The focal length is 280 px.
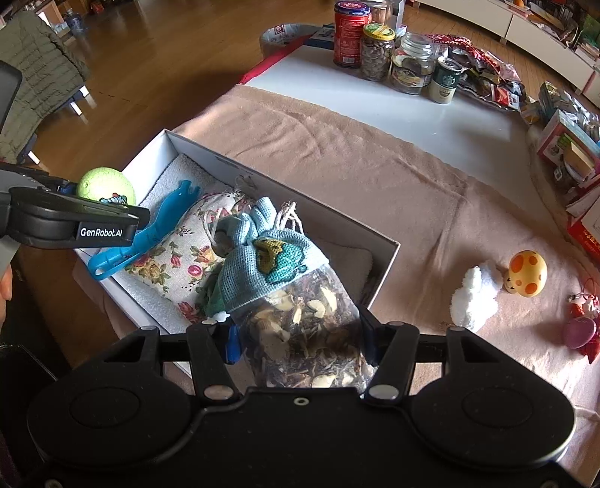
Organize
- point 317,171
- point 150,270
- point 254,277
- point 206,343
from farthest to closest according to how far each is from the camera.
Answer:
point 317,171 > point 150,270 > point 254,277 > point 206,343

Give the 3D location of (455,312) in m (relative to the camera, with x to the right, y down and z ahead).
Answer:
(0.171, 0.069, 0.281)

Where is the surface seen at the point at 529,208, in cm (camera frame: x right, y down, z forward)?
(36.4, -6.8, 34.2)

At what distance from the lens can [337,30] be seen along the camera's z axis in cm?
40.5

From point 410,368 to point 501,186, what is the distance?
0.431 m

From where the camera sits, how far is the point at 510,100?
0.385 meters

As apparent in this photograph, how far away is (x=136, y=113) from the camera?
41.20 inches

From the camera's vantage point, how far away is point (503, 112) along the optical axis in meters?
0.427

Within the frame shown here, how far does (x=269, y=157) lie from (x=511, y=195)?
0.384 m

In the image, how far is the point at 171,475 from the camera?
0.032m

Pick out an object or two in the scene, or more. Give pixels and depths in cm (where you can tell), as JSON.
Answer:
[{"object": "white fluffy toy", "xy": [474, 297], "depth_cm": 26.7}, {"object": "yellow mushroom toy", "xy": [526, 278], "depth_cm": 25.1}, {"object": "blue rake", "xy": [158, 233]}, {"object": "tan blanket", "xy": [374, 169], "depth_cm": 36.7}, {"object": "box", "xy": [278, 192], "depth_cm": 26.4}]

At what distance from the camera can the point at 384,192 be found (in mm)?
352

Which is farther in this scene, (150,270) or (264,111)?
(264,111)

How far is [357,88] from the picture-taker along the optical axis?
1.454 feet

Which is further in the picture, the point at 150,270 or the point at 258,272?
the point at 150,270

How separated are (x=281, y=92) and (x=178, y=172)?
9.92 inches

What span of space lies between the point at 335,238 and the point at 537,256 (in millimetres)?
251

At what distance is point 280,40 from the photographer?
2.014 ft
